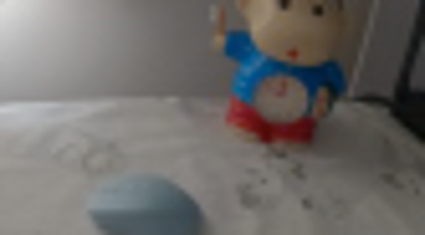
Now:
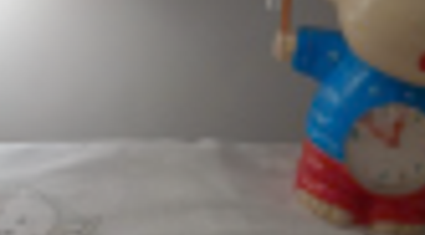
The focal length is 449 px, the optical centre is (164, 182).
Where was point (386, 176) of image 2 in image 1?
[279, 113]
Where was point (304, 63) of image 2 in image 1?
[230, 52]
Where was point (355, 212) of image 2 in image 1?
[262, 133]
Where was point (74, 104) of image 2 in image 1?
[63, 76]
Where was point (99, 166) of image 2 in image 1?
[109, 114]
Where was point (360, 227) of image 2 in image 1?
[265, 142]
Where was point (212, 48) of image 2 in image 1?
[166, 34]
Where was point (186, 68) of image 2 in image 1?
[147, 49]
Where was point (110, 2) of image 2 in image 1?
[92, 1]
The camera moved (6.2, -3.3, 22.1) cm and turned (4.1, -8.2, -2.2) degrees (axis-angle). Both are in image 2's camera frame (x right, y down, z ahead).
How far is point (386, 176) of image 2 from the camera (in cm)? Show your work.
Match in image 1: (279, 113)
Lens distortion: too large to triangulate
Estimated depth: about 25.8 cm
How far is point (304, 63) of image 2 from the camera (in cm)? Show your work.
Match in image 1: (230, 52)
Lens distortion: too large to triangulate
Estimated depth: about 27.6 cm
